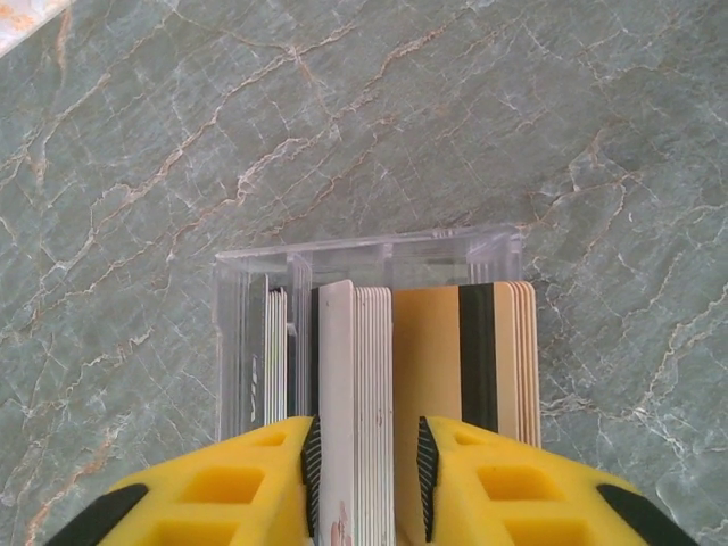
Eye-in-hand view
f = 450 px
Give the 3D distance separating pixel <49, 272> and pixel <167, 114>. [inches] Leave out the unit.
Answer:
4.3
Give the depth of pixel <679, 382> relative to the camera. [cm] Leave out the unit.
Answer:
14.3
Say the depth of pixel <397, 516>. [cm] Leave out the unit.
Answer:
11.7
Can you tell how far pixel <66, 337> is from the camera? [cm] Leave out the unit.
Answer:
23.3
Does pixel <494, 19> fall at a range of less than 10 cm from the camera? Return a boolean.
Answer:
False
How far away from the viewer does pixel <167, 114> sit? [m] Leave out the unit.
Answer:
0.223
